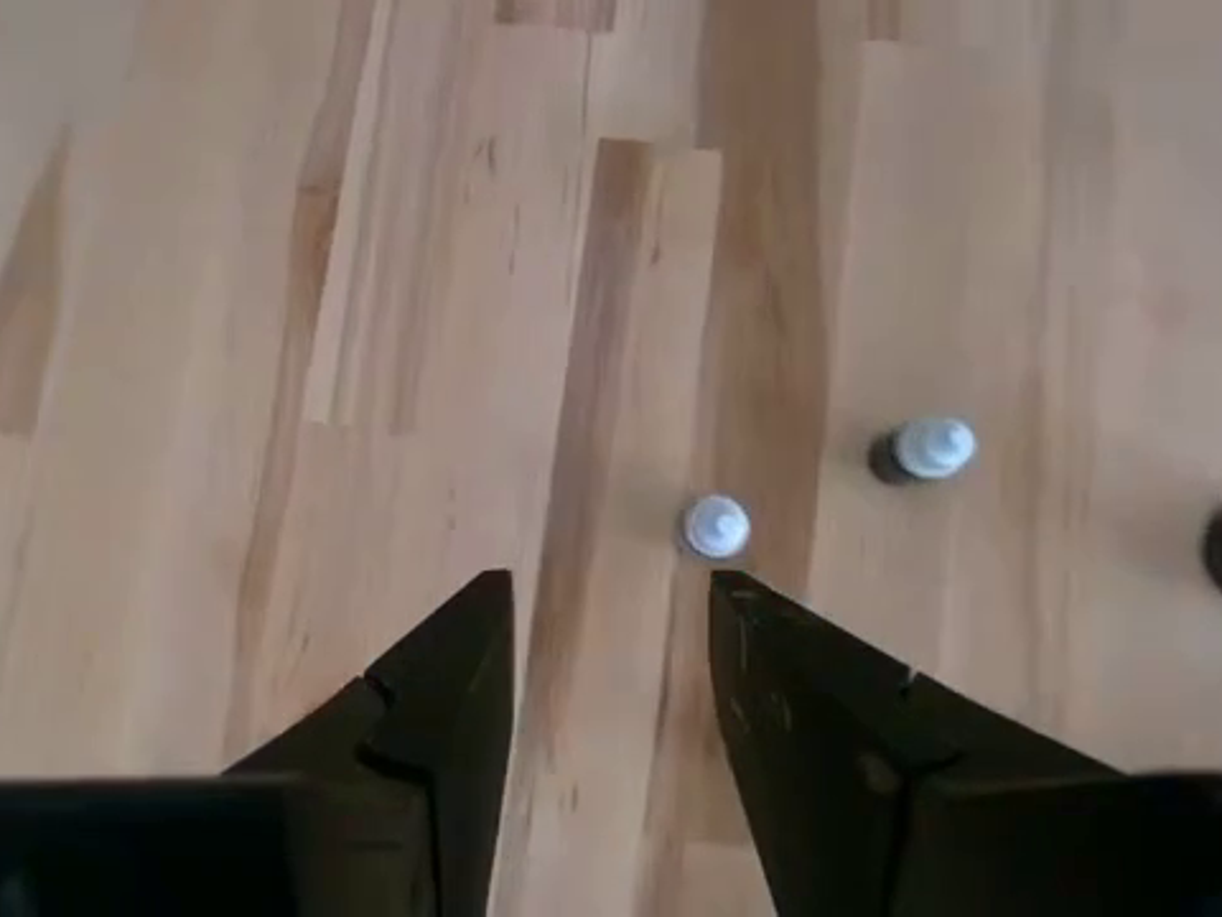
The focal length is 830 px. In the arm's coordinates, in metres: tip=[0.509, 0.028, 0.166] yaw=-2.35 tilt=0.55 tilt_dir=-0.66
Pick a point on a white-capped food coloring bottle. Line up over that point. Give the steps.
White-capped food coloring bottle: pixel (719, 526)
Where the gripper would land: (608, 609)
Error right in the image ≈ 0.031 m
Error up in the image ≈ 0.022 m
Image right, in the arm's axes = (cos(yaw), sin(yaw)) = (cos(-2.35), sin(-2.35)) = (-0.703, -0.711)
Image up, in the arm's axes = (-sin(yaw), cos(yaw)) = (0.711, -0.703)
Move = error right × image right + error up × image up = 0.031 × (-0.703, -0.711) + 0.022 × (0.711, -0.703) = (-0.006, -0.038) m
New position = tip + move = (0.509, 0.028) + (-0.006, -0.038) = (0.503, -0.010) m
Distance to move = √((-0.006)² + (-0.038)²) = 0.038 m
Lined up before the move (within 0.02 m)? 0.038 ≥ 0.02, so no
